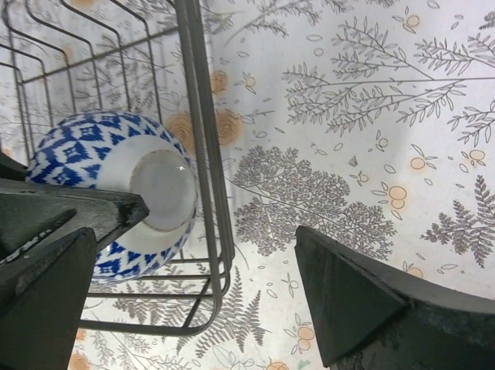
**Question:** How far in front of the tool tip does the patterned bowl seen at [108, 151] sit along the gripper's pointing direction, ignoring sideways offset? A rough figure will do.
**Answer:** 6 centimetres

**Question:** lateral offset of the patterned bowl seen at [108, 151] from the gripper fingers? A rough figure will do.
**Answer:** 5 centimetres left

